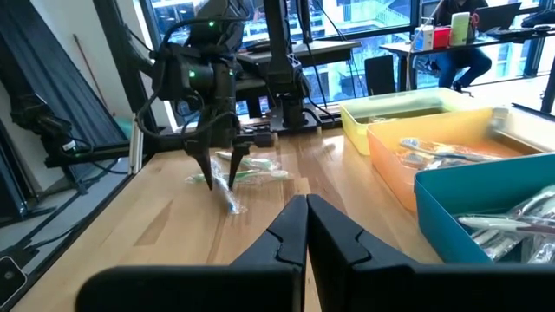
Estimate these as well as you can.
Input: Tell me by how much the spot at pixel (x=61, y=176) is farther from the camera than the spot at pixel (x=379, y=206). (in centimeters) Just the number.
Output: 216.1
Input: How far off is the spot at pixel (x=268, y=59) from whoever took this picture, in centimeters? Just the number.
Output: 103.0
Input: how far is it the spot at pixel (x=46, y=173) to the spot at pixel (x=301, y=159)
(in centimeters) Just the number.
Output: 278.7
Input: Work out how far the spot at pixel (x=508, y=80) is from the camera's viewpoint. (in centimeters) Just the number.
Output: 345.4
Input: Depth-wise, the spot at pixel (x=301, y=159) or the spot at pixel (x=329, y=223): which comes first?
Output: spot at pixel (x=329, y=223)
